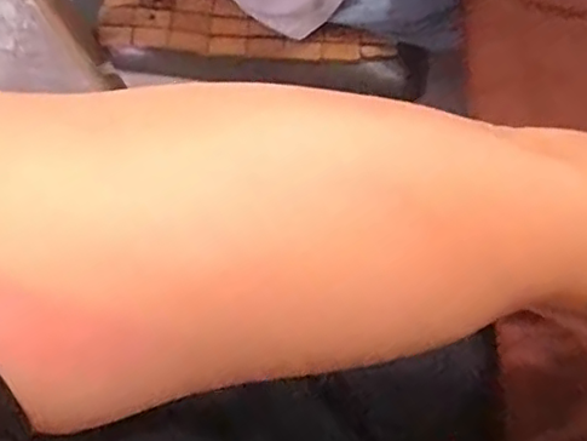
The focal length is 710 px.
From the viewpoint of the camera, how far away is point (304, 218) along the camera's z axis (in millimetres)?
213

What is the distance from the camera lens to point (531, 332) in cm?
56.4

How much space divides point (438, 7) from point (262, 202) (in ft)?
1.971

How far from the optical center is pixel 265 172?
0.209 m

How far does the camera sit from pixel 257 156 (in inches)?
8.22

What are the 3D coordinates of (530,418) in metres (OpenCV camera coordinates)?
(0.183, 0.153, 0.545)

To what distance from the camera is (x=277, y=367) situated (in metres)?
0.219

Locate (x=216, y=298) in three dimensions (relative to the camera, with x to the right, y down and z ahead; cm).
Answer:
(-2.1, 2.1, 20.5)

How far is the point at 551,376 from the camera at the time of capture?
1.793 ft

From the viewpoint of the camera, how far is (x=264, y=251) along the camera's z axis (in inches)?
8.25

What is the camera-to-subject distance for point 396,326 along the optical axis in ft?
0.740

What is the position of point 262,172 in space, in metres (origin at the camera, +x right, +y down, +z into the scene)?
(-0.009, -0.014, 0.209)

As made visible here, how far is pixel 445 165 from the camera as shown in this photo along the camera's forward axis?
224mm

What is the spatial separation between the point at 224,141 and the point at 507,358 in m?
0.433
